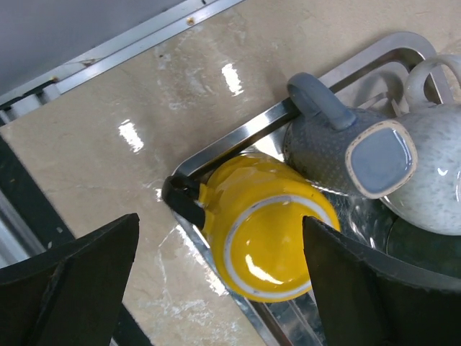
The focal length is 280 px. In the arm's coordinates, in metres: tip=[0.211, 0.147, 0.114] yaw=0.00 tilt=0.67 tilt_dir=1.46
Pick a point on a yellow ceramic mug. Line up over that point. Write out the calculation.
Yellow ceramic mug: pixel (263, 245)
Where the gripper would land: (217, 208)
Gap right in the image ≈ 0.027 m
Gap up in the image ≈ -0.020 m
Image right, in the arm's axes = (cos(yaw), sin(yaw)) = (cos(0.00), sin(0.00)) = (1.000, 0.000)
Image up, in the arm's axes = (-sin(yaw), cos(yaw)) = (0.000, 1.000)
Move = gap right × image right + gap up × image up = 0.027 × (1.000, 0.000) + (-0.020) × (0.000, 1.000) = (0.027, -0.020) m
Target = tip + move = (0.211, 0.147) + (0.027, -0.020) = (0.238, 0.127) m
Distance to move = √(0.027² + (-0.020)²) = 0.034 m
Already lined up (within 0.02 m)? 0.034 ≥ 0.02, so no
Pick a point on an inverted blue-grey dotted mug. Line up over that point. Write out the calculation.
Inverted blue-grey dotted mug: pixel (338, 144)
Where the gripper would land: (217, 208)
Gap right in the image ≈ 0.072 m
Gap up in the image ≈ 0.039 m
Image right, in the arm's axes = (cos(yaw), sin(yaw)) = (cos(0.00), sin(0.00)) = (1.000, 0.000)
Image up, in the arm's axes = (-sin(yaw), cos(yaw)) = (0.000, 1.000)
Move = gap right × image right + gap up × image up = 0.072 × (1.000, 0.000) + 0.039 × (0.000, 1.000) = (0.072, 0.039) m
Target = tip + move = (0.211, 0.147) + (0.072, 0.039) = (0.283, 0.186) m
Distance to move = √(0.072² + 0.039²) = 0.082 m
Already lined up (within 0.02 m)? 0.082 ≥ 0.02, so no
